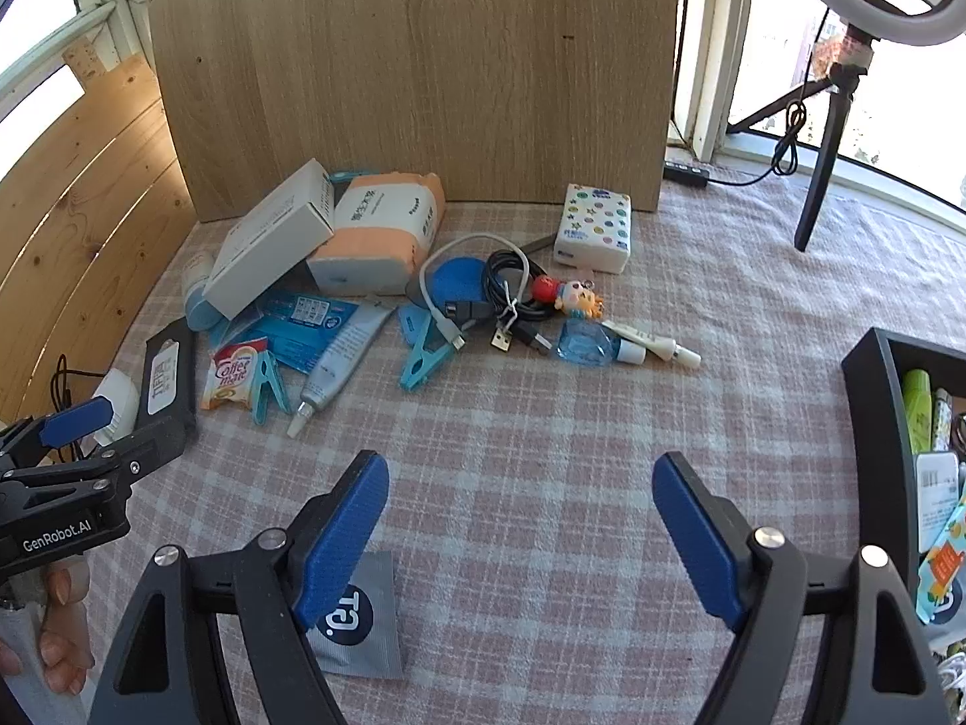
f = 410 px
How wide is the dotted tissue pack near (593, 236), so I know how far to open the claw? Roughly is fine. Answer in a sentence.
Answer:
The real width of the dotted tissue pack near (593, 236) is roughly 5 cm.
Find the real distance, not the image one, between the dotted tissue pack near (593, 236) and the wooden board near (493, 46). Roughly is fine. Answer in a sentence.
Answer:
The dotted tissue pack near (593, 236) and the wooden board near (493, 46) are 16 cm apart.
